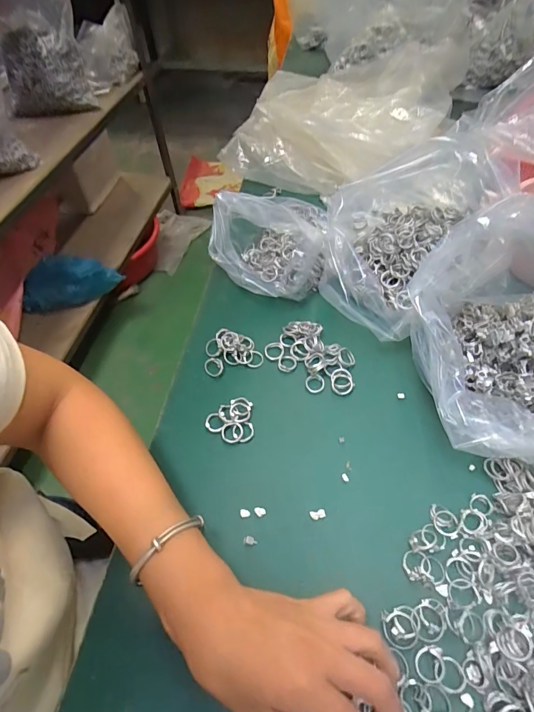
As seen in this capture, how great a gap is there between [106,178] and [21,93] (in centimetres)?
28.5

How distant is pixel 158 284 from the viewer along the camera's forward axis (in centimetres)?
152.0

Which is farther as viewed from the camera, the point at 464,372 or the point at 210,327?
the point at 210,327

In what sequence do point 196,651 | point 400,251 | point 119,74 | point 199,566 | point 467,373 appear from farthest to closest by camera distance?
point 119,74 → point 400,251 → point 467,373 → point 199,566 → point 196,651

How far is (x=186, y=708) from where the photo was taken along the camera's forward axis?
27.0cm

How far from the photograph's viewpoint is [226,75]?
196.5 centimetres

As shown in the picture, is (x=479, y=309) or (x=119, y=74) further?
(x=119, y=74)

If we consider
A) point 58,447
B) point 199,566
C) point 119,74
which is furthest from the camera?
point 119,74

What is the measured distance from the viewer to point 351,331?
0.47 metres

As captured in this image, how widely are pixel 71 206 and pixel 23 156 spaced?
1.356ft

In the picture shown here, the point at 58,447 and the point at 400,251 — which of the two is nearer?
the point at 58,447

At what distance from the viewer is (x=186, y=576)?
26.1cm

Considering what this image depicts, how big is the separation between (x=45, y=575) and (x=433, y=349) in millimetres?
363

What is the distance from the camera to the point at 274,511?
0.35m

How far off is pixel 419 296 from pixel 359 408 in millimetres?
125

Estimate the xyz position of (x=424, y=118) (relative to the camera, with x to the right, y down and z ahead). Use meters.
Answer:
(0.272, -0.410, 0.695)

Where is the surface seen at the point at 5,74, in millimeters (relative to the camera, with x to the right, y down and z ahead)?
(-696, -750, 1073)

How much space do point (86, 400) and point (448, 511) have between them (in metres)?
0.31

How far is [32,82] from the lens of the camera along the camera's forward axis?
105.9cm

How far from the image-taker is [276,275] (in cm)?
47.4

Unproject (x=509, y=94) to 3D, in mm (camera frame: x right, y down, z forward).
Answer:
(310, -334, 514)

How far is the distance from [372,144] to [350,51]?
408 mm

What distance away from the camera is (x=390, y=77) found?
0.76 metres
